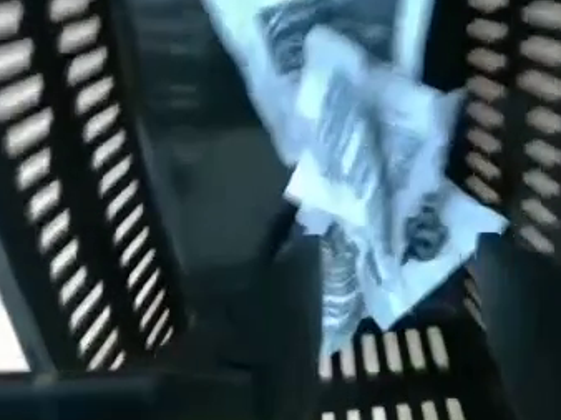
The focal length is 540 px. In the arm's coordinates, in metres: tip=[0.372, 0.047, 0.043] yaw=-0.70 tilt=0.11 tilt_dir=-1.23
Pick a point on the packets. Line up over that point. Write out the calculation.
Packets: at (351, 126)
Where the gripper would land: (383, 213)
Gap right in the image ≈ -0.007 m
Gap up in the image ≈ 0.020 m
Image right, in the arm's axes = (cos(yaw), sin(yaw)) = (cos(-0.70), sin(-0.70)) = (0.765, -0.644)
Image up, in the arm's axes = (-sin(yaw), cos(yaw)) = (0.644, 0.765)
Move = gap right × image right + gap up × image up = -0.007 × (0.765, -0.644) + 0.020 × (0.644, 0.765) = (0.008, 0.020) m
Target = tip + move = (0.372, 0.047) + (0.008, 0.020) = (0.380, 0.067) m
Distance to move = √(0.008² + 0.020²) = 0.022 m
Lined up already (within 0.02 m)? 0.022 ≥ 0.02, so no
